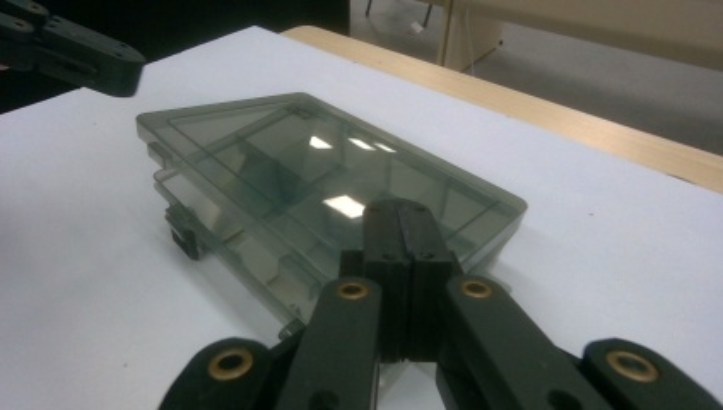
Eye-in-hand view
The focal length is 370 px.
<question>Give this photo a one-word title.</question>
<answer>Organizer</answer>
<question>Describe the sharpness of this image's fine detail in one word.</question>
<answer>Soft</answer>
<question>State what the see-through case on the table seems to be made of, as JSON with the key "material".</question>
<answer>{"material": "plastic"}</answer>
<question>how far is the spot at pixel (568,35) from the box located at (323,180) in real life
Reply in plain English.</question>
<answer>The segment joining the box located at (323,180) and the spot at pixel (568,35) has a length of 62.0 inches.</answer>
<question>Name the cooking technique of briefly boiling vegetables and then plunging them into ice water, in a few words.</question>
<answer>Blanching and shocking</answer>
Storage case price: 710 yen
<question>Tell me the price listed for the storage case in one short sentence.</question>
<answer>The storage case costs 710 yen.</answer>
